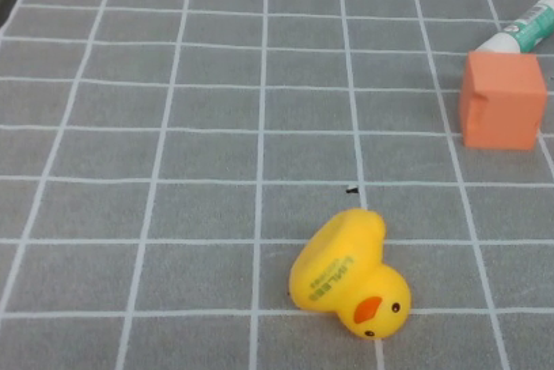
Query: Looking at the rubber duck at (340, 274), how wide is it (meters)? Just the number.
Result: 0.045
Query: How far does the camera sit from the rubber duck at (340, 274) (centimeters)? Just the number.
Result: 29.8
